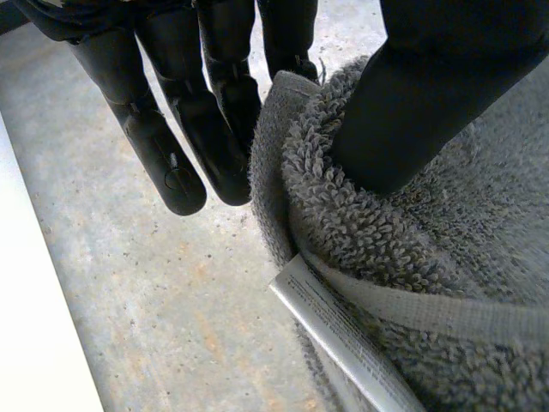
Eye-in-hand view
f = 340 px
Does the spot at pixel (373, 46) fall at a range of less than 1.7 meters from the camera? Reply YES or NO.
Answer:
YES
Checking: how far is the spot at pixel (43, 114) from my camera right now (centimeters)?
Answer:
88.6 centimeters
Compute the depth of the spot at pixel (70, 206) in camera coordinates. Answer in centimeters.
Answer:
76.3 centimeters
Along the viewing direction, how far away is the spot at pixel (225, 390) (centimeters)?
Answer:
57.1 centimeters
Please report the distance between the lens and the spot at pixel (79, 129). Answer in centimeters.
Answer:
84.8 centimeters
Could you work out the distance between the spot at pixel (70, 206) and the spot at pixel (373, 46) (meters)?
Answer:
0.850 meters
